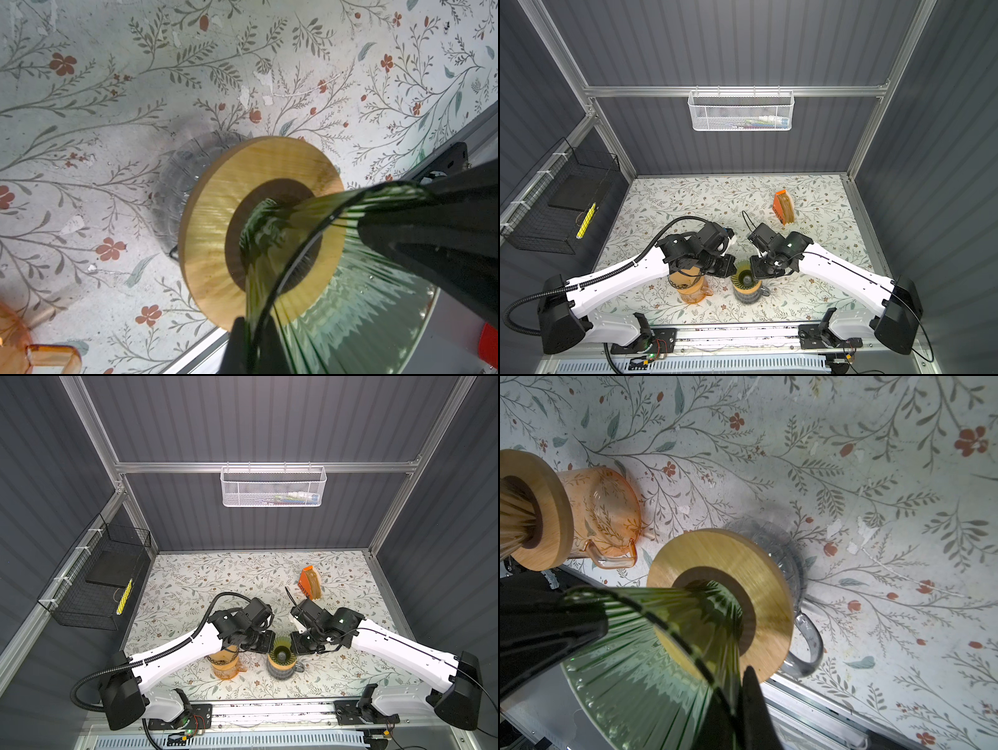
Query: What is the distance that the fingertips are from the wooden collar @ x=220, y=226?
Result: 47 millimetres
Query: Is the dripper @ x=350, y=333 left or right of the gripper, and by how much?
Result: 51 millimetres right
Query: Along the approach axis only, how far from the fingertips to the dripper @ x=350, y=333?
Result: 31 millimetres
